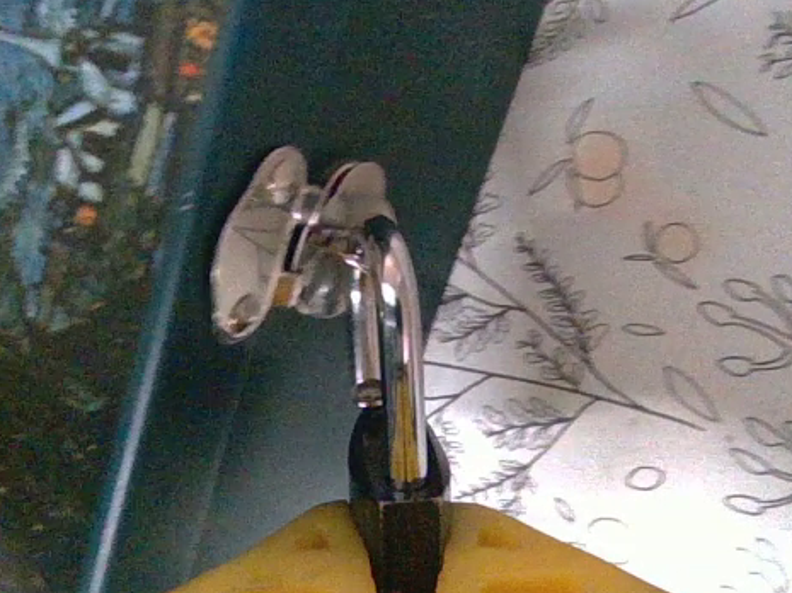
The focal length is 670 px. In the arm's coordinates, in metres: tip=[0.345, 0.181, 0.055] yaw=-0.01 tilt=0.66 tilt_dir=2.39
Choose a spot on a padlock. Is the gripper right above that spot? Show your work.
Padlock: at (390, 368)
Going straight down, the gripper lands at: (508, 470)
Error right in the picture ~ 0.008 m, ignoring height (the point only appears left of the landing spot because of the viewpoint)
Error up in the picture ~ 0.027 m
Picture right, in the arm's axes = (cos(yaw), sin(yaw)) = (cos(-0.01), sin(-0.01)) = (1.000, -0.010)
Picture up, in the arm's axes = (-sin(yaw), cos(yaw)) = (0.010, 1.000)
Move = error right * picture right + error up * picture up = 0.008 * (1.000, -0.010) + 0.027 * (0.010, 1.000) = (0.008, 0.027) m
Target = tip + move = (0.345, 0.181) + (0.008, 0.027) = (0.353, 0.208) m
Distance to move = sqrt(0.008**2 + 0.027**2) = 0.028 m
Lined up (within 0.02 m)? 0.028 >= 0.02, so no
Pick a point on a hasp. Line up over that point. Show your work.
Hasp: at (280, 241)
Going straight down, the gripper lands at: (508, 470)
Error right in the picture ~ 0.000 m
Error up in the picture ~ 0.042 m
Picture right, in the arm's axes = (cos(yaw), sin(yaw)) = (cos(-0.01), sin(-0.01)) = (1.000, -0.010)
Picture up, in the arm's axes = (-sin(yaw), cos(yaw)) = (0.010, 1.000)
Move = error right * picture right + error up * picture up = 0.000 * (1.000, -0.010) + 0.042 * (0.010, 1.000) = (0.000, 0.042) m
Target = tip + move = (0.345, 0.181) + (0.000, 0.042) = (0.345, 0.223) m
Distance to move = sqrt(0.000**2 + 0.042**2) = 0.042 m
Already lined up (within 0.02 m)? 0.042 >= 0.02, so no
